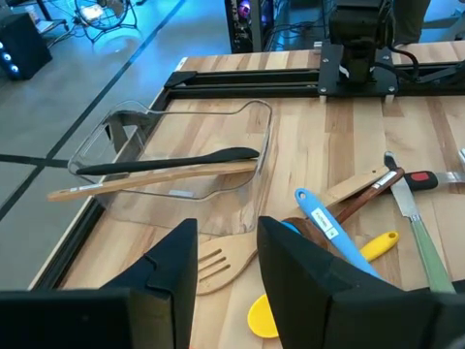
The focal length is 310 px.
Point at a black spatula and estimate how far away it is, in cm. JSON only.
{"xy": [170, 162], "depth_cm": 44.3}
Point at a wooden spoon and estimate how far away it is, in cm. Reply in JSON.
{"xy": [143, 181], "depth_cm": 40.7}
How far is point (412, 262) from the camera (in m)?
0.34
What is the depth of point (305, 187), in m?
0.44
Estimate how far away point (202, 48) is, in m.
2.77
